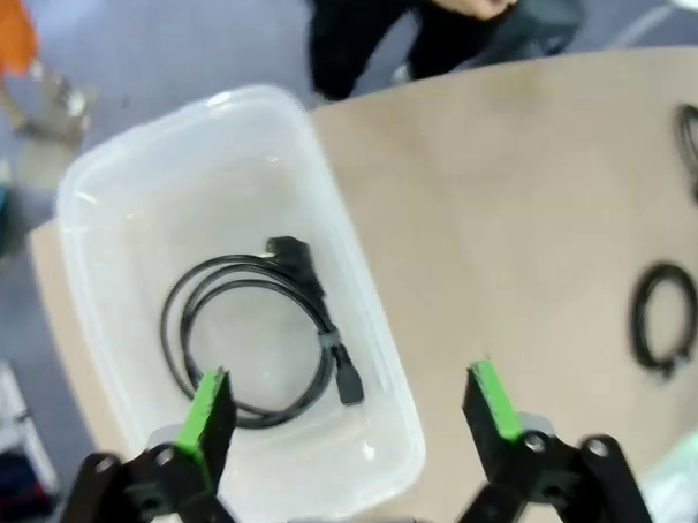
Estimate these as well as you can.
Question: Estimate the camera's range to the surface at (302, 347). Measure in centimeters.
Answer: 39.1 cm from the camera.

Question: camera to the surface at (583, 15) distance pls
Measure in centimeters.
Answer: Somewhere near 103.2 cm.

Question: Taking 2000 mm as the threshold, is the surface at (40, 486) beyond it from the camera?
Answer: No.

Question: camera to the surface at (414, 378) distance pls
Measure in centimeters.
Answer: I'd say 40.7 cm.

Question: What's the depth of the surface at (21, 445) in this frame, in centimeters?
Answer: 108.8 cm, roughly.

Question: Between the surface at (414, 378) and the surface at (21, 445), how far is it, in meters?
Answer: I get 1.546 m.

